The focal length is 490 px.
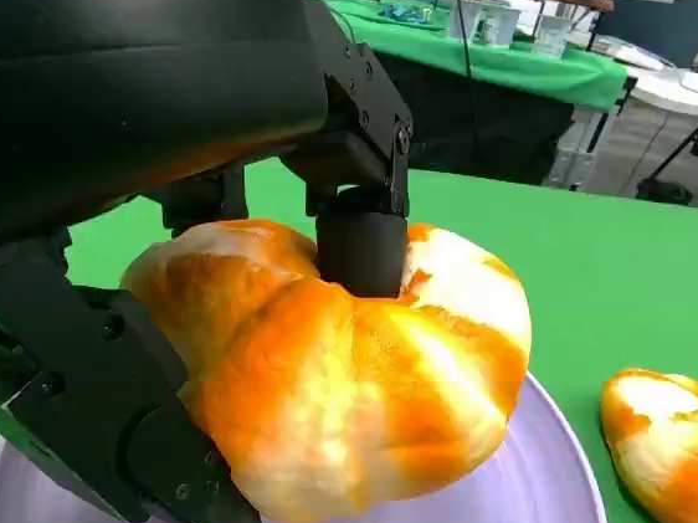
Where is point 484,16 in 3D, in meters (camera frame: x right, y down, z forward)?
(0.213, -0.385, 0.768)

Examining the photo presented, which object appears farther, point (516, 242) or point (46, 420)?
point (516, 242)

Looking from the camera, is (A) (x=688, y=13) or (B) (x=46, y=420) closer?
(B) (x=46, y=420)

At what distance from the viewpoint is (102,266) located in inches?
10.56

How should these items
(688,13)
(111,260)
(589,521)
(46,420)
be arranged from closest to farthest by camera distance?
1. (46,420)
2. (589,521)
3. (111,260)
4. (688,13)

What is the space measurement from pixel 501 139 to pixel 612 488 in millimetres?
717

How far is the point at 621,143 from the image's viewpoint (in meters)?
2.59

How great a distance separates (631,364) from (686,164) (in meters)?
2.85

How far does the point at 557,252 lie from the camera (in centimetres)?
37.2

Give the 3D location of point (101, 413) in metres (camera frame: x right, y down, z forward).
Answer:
(-0.040, 0.024, 0.077)

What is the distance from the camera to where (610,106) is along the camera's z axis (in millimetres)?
792

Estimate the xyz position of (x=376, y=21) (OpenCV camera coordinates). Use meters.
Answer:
(0.045, -0.392, 0.796)

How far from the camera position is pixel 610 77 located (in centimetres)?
77.2

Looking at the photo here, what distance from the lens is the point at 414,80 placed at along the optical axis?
0.78 meters

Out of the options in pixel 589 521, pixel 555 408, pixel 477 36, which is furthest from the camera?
pixel 477 36

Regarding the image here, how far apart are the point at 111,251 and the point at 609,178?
2465 mm

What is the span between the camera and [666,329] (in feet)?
0.99

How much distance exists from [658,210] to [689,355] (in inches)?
10.39

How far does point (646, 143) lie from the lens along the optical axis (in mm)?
2648

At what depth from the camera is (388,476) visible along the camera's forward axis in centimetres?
10.0

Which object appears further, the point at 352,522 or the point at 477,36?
the point at 477,36

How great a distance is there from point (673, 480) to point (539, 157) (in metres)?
0.75

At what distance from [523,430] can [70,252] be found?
253 millimetres
